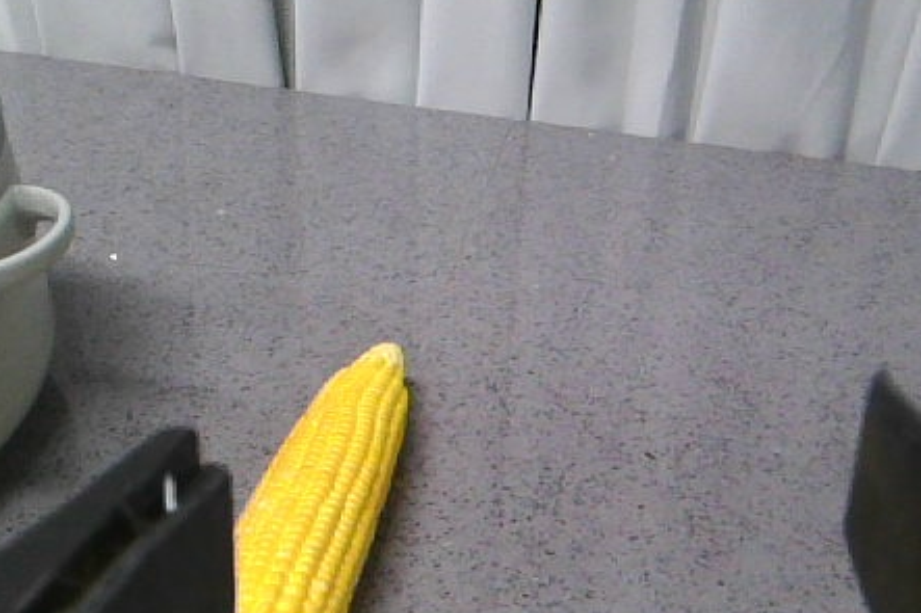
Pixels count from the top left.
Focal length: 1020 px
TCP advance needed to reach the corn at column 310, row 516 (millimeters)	214
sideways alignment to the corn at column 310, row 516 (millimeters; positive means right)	-79
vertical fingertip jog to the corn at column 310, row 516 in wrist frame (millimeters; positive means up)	-165
